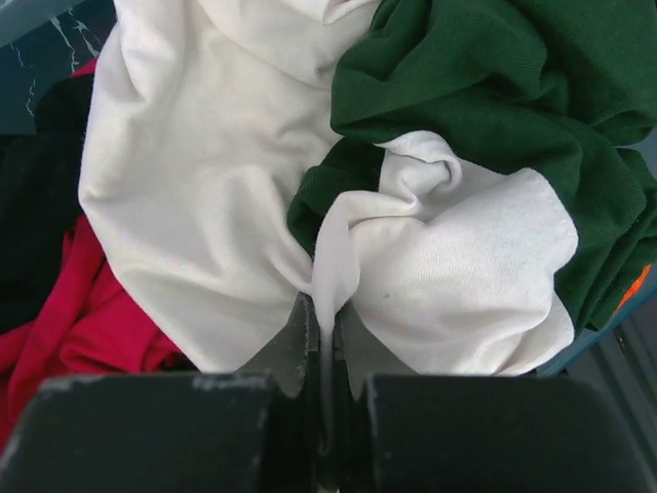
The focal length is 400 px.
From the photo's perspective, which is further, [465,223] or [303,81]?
[303,81]

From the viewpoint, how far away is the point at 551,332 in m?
0.134

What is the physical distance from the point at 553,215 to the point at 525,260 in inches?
0.70

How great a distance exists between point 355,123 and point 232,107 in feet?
0.180

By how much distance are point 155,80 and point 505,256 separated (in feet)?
0.441

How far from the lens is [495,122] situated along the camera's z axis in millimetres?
130

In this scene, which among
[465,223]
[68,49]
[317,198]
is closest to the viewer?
[465,223]

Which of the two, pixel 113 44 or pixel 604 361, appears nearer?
pixel 113 44

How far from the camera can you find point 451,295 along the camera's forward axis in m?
0.119

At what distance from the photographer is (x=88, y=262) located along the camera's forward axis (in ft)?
0.584

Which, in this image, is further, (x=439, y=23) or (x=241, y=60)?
(x=241, y=60)

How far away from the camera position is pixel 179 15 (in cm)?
14.6

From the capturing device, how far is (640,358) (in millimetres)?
270

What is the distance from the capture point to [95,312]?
0.177 metres

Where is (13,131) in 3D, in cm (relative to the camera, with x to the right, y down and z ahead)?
(-17.2, -6.4, 21.5)

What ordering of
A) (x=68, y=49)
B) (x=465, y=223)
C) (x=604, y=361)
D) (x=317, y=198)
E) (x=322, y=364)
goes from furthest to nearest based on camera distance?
(x=604, y=361), (x=68, y=49), (x=317, y=198), (x=465, y=223), (x=322, y=364)

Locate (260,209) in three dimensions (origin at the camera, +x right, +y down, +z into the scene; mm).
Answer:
(-27, -16, 152)

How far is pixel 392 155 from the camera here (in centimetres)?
13.3

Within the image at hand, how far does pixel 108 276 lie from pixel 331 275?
0.114m

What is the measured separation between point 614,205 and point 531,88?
0.049 metres

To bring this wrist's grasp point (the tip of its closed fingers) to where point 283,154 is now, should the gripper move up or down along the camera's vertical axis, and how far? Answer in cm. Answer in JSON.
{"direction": "up", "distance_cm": 5.7}

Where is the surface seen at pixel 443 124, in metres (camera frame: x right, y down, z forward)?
(0.037, -0.042, 0.133)

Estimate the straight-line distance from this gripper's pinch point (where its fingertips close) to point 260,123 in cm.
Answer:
7.5

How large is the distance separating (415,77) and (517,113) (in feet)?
0.119

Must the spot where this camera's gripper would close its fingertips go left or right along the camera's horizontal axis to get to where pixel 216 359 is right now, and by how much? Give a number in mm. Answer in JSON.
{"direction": "left", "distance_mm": 39}

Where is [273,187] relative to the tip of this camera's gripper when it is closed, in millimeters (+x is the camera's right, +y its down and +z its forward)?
(-21, -43, 3)

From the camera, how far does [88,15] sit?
8.38 inches
